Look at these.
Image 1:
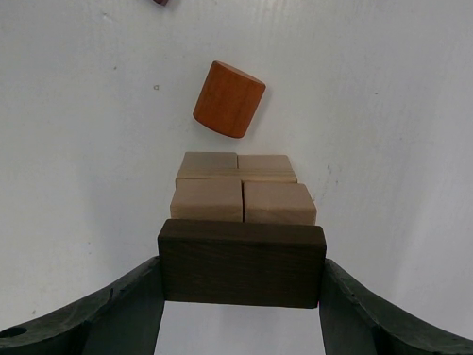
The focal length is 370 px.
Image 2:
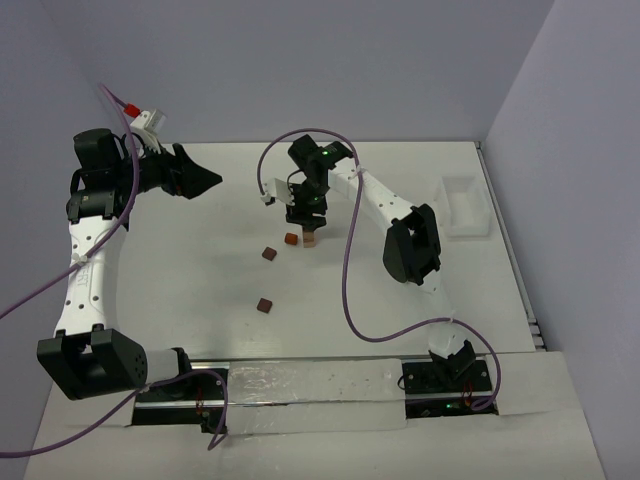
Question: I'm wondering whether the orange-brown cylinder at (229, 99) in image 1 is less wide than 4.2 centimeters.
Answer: yes

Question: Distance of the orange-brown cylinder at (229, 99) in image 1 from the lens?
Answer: 17.9 centimeters from the camera.

